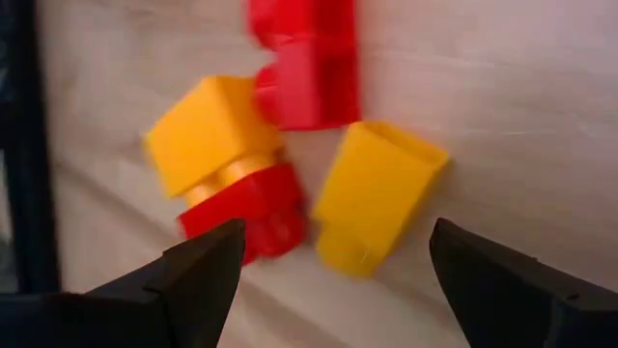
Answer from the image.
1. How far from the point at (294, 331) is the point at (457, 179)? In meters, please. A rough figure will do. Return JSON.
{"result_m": 0.13}
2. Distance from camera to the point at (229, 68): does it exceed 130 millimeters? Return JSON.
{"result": true}
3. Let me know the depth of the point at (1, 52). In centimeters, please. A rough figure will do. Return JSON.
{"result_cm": 29}
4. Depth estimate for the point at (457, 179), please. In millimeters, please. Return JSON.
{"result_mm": 124}
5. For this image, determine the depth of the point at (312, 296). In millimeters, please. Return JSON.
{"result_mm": 176}
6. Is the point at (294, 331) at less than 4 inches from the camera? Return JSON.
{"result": false}
